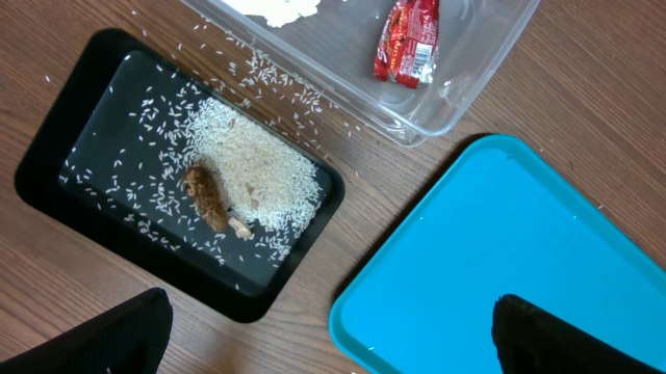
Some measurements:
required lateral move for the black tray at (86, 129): left
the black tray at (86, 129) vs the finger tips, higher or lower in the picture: higher
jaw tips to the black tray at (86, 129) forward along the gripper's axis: 26 centimeters
